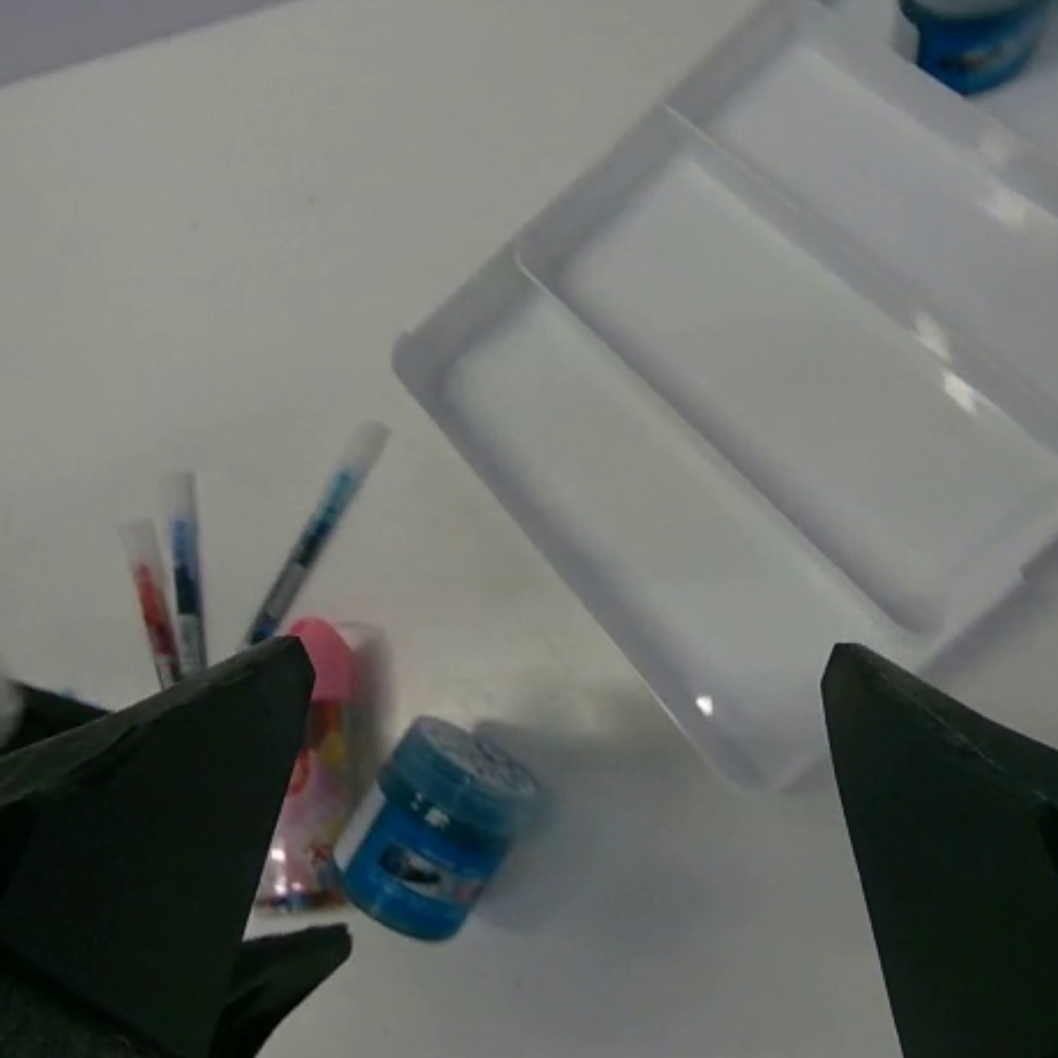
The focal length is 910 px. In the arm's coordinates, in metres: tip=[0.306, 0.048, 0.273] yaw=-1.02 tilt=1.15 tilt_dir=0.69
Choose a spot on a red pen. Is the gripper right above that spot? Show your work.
Red pen: pixel (148, 570)
Spot straight below the gripper: (771, 735)
Offset right in the image ≈ -0.335 m
Offset up in the image ≈ 0.093 m
Image right, in the arm's axes = (cos(yaw), sin(yaw)) = (cos(-1.02), sin(-1.02)) = (0.523, -0.852)
Image up, in the arm's axes = (-sin(yaw), cos(yaw)) = (0.852, 0.523)
Move = offset right × image right + offset up × image up = -0.335 × (0.523, -0.852) + 0.093 × (0.852, 0.523) = (-0.096, 0.334) m
Target = tip + move = (0.306, 0.048) + (-0.096, 0.334) = (0.210, 0.382) m
Length of the move = √((-0.096)² + 0.334²) = 0.348 m
Lined up (within 0.02 m)? 0.348 ≥ 0.02, so no
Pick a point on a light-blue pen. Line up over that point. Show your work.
Light-blue pen: pixel (349, 478)
Spot straight below the gripper: (771, 735)
Offset right in the image ≈ -0.211 m
Offset up in the image ≈ 0.134 m
Image right, in the arm's axes = (cos(yaw), sin(yaw)) = (cos(-1.02), sin(-1.02)) = (0.523, -0.852)
Image up, in the arm's axes = (-sin(yaw), cos(yaw)) = (0.852, 0.523)
Move = offset right × image right + offset up × image up = -0.211 × (0.523, -0.852) + 0.134 × (0.852, 0.523) = (0.004, 0.250) m
Target = tip + move = (0.306, 0.048) + (0.004, 0.250) = (0.310, 0.298) m
Length of the move = √(0.004² + 0.250²) = 0.250 m
Lined up before moving (within 0.02 m)? 0.250 ≥ 0.02, so no
